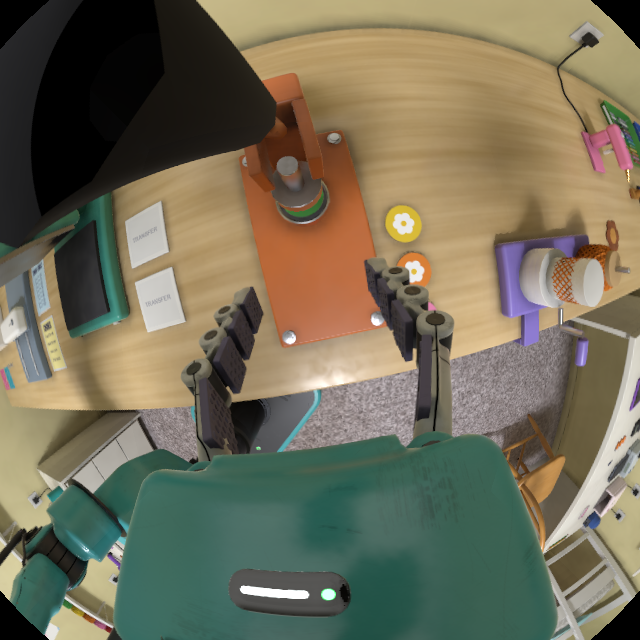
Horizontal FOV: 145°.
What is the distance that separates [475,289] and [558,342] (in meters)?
1.490

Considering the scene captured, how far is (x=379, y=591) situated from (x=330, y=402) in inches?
49.83

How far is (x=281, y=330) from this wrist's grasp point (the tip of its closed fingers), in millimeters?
215

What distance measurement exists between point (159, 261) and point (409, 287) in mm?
410

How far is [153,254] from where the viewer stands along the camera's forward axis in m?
0.354

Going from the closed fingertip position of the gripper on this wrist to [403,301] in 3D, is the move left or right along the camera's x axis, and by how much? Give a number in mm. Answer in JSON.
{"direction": "right", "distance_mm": 41}

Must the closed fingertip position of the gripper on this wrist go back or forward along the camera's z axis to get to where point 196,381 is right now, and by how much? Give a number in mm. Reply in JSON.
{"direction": "back", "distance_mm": 58}

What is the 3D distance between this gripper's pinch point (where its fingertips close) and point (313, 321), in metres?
0.203

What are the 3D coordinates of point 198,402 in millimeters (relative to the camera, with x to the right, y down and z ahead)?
(-44, 30, 81)

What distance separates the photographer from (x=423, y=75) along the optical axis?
0.268 metres

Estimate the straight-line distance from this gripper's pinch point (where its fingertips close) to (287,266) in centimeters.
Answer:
20.2

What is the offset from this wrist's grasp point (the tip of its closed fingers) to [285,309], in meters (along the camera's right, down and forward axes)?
(-0.043, -0.002, 0.201)

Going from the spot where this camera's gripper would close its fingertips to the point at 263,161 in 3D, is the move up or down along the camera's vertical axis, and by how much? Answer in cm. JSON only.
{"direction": "up", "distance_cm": 12.2}

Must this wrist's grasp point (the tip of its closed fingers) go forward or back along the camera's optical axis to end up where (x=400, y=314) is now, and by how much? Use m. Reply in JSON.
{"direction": "back", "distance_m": 0.051}

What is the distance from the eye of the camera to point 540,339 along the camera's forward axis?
3.605 feet

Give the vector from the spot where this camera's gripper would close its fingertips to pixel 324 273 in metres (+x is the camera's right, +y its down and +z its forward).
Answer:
(0.011, -0.050, 0.188)

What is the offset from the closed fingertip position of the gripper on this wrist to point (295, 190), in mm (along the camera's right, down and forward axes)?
(-20, -121, 87)

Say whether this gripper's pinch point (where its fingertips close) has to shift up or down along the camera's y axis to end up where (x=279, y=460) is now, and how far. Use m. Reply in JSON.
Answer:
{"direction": "down", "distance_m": 0.042}

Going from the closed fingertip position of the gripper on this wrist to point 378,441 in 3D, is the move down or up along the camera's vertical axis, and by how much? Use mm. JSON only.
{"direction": "down", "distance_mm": 38}

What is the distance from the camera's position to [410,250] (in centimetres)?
33.9
